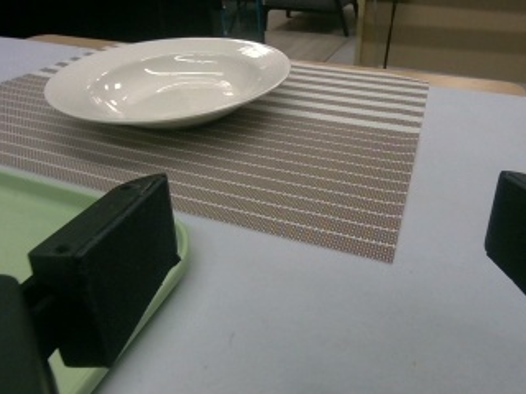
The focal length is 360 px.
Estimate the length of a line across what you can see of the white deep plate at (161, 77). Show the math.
Actual span ≈ 20.2 cm
Edges: (43, 94), (290, 72)
Span in pixels = sqrt((290 - 43)^2 + (94 - 72)^2) = 248 px
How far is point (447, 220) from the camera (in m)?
0.219
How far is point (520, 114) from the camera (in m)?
0.337
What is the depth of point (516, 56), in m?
1.342
